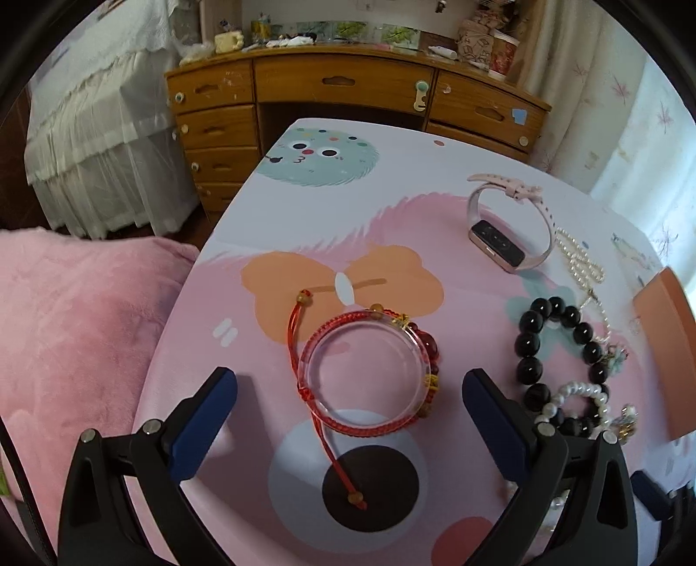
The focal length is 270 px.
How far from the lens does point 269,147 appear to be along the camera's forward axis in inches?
30.29

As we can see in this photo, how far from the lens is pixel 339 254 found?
0.155 meters

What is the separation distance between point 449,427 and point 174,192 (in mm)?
1187

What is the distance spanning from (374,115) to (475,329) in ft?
2.308

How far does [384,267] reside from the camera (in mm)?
151

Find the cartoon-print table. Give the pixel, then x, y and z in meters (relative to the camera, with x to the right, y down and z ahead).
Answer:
(348, 205), at (0.001, -0.063, 0.180)

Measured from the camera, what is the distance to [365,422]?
0.106m

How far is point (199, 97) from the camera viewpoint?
1.876 feet

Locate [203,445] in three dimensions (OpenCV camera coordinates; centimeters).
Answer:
(-5.1, 5.3, 7.4)

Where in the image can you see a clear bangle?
[424, 348]

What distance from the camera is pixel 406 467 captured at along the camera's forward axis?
0.095 metres

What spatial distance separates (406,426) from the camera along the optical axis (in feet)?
0.344

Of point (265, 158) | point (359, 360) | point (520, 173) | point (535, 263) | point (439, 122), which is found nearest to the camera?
point (359, 360)

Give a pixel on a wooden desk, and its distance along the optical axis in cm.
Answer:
(348, 83), 53.8 cm

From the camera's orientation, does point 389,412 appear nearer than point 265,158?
Yes

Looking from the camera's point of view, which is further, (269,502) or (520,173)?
(520,173)

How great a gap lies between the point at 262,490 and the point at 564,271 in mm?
246

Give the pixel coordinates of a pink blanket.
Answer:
[78,327]

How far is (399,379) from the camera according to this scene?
11.7 cm

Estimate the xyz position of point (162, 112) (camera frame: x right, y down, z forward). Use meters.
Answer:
(-0.670, -0.662, 0.623)

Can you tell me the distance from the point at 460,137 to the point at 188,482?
33.04 inches
